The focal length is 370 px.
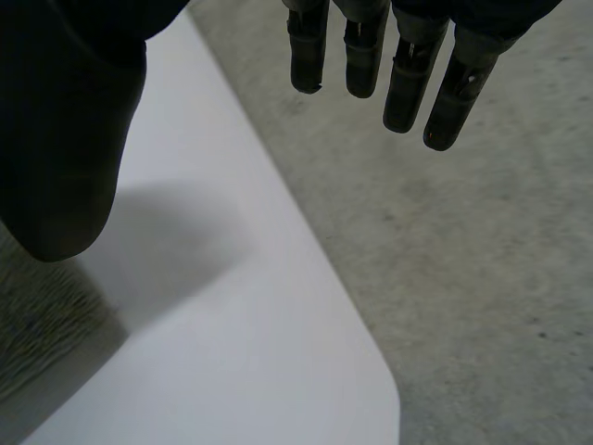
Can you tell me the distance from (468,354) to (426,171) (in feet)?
0.875

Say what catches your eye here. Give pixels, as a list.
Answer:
- towel (37, 324)

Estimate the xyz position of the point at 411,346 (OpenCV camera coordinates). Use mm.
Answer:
(174, 186, 534)

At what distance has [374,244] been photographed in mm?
520

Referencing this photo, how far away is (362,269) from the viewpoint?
53.3 centimetres

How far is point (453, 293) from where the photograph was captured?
50.1 centimetres

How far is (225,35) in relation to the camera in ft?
1.714

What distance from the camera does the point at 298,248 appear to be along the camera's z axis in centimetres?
48.1

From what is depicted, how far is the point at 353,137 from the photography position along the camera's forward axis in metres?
0.499

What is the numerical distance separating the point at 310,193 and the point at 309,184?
0.012 metres

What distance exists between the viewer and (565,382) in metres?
0.480

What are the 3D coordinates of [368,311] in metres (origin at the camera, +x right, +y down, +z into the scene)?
(0.112, 0.138, 0.543)

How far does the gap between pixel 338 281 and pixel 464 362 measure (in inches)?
8.31

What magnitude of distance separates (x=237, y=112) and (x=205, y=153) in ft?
0.477

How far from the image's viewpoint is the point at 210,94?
46.5 centimetres
